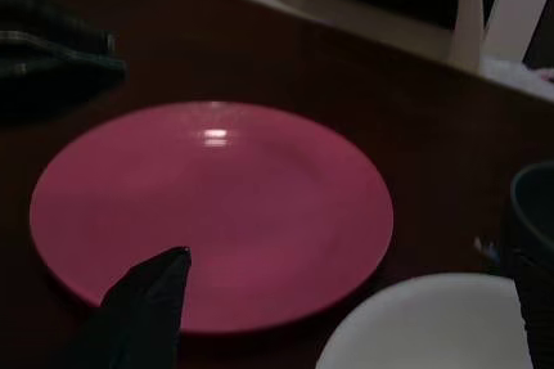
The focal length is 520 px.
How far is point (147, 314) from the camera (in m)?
0.081
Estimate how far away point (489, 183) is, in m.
0.373
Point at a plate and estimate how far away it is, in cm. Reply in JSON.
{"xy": [278, 207], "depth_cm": 32.1}
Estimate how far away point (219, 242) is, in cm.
29.4
